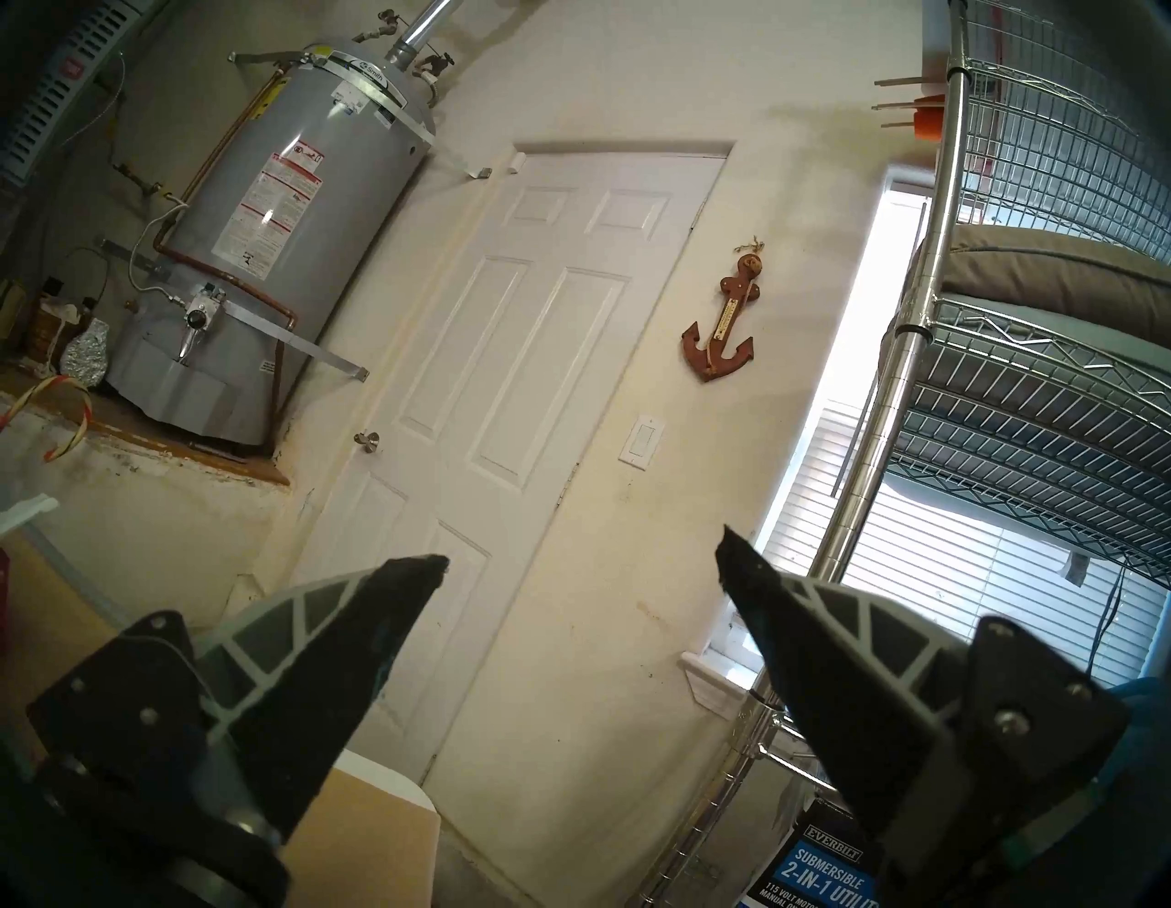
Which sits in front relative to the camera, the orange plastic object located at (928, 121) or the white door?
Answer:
the orange plastic object
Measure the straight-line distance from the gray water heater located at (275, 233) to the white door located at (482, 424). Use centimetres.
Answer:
96.9cm
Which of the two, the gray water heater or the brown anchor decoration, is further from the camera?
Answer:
the gray water heater
